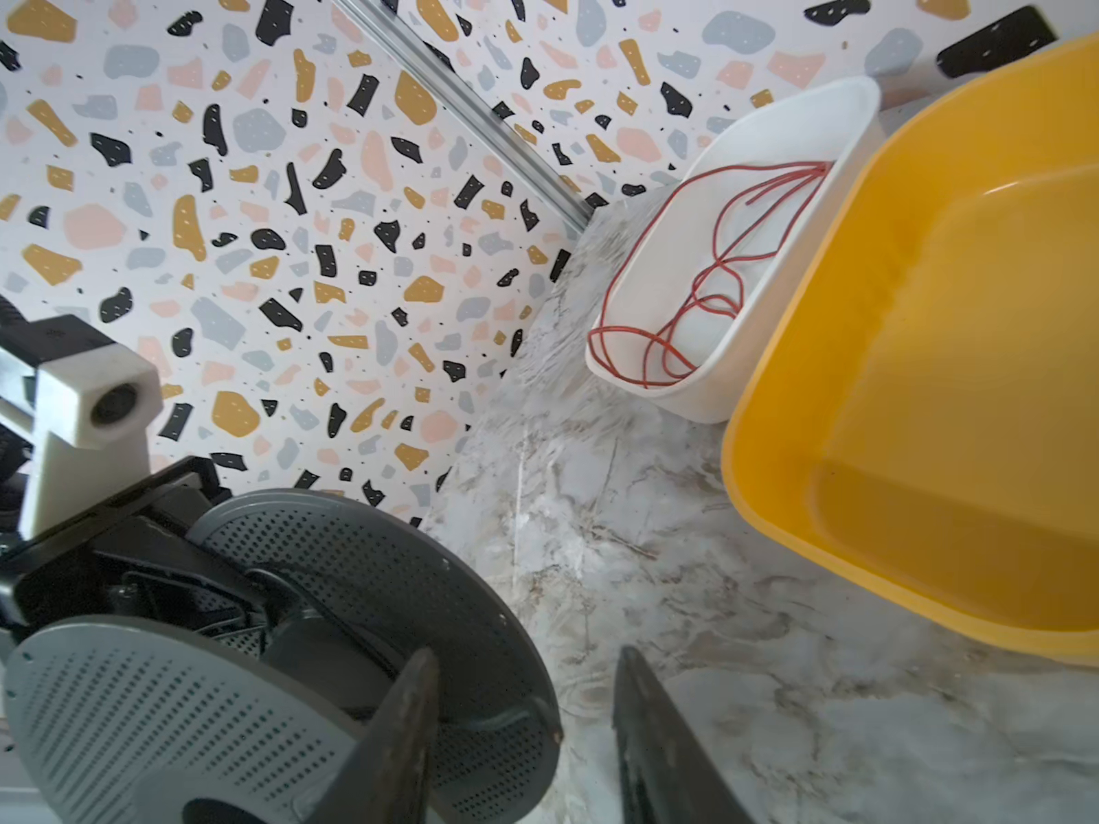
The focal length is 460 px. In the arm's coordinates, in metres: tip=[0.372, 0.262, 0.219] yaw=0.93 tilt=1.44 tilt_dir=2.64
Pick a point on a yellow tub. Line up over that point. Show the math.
Yellow tub: at (959, 444)
Going straight down, the gripper lands: below the picture
Error right in the picture: about 0.101 m
Error up in the picture: about 0.119 m
Picture right, in the arm's axes = (cos(yaw), sin(yaw)) = (cos(0.93), sin(0.93)) = (0.598, 0.802)
Picture up, in the arm's axes = (-sin(yaw), cos(yaw)) = (-0.802, 0.598)
Move = error right * picture right + error up * picture up = 0.101 * (0.598, 0.802) + 0.119 * (-0.802, 0.598) = (-0.035, 0.152) m
Goal = tip + move = (0.372, 0.262) + (-0.035, 0.152) = (0.337, 0.414) m
Length of the move = sqrt((-0.035)^2 + 0.152^2) = 0.156 m
Lined up already (within 0.02 m)? 0.156 >= 0.02, so no
